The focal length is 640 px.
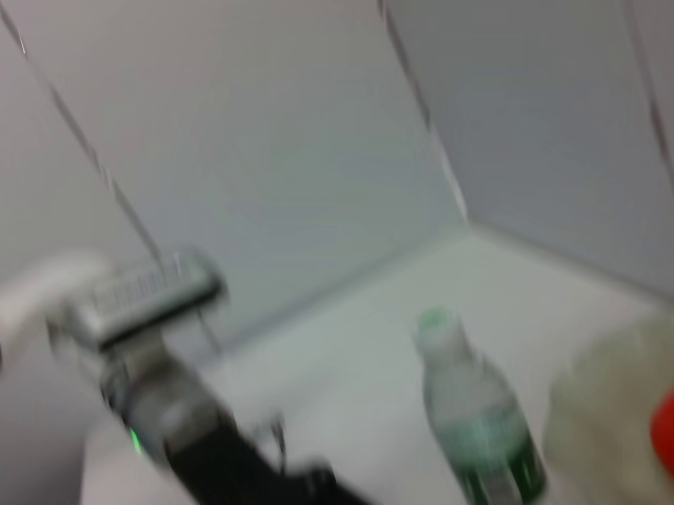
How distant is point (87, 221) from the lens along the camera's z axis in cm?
75.9

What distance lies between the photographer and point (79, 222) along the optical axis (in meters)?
0.756

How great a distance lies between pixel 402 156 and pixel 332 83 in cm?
13.8

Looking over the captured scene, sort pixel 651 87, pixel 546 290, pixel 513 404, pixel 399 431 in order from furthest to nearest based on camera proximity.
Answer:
1. pixel 546 290
2. pixel 399 431
3. pixel 651 87
4. pixel 513 404

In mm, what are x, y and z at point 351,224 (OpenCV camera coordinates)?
(10, -40, 868)

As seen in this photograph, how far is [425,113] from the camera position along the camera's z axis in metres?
0.848

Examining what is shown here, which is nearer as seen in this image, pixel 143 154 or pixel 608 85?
pixel 608 85

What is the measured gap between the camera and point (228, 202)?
0.806 meters

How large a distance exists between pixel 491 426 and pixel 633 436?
139mm

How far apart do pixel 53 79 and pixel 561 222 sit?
22.66 inches

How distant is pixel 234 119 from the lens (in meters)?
0.776

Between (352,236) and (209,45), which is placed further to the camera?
(352,236)

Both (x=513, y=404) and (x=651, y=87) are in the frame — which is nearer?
(x=513, y=404)

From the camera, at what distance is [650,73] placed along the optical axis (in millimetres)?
462

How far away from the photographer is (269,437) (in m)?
0.644

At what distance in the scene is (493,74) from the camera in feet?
2.133

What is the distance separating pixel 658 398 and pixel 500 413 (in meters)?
0.160

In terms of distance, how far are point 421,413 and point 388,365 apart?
0.310 ft

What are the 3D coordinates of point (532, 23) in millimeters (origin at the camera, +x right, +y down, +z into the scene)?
(161, -197, 551)

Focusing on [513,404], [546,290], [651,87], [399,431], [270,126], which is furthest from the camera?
[270,126]

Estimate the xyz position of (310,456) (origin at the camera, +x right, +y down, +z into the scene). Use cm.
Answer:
(-3.2, 18.8, 59.4)

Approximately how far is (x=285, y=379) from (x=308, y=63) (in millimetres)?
382

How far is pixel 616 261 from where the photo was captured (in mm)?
639
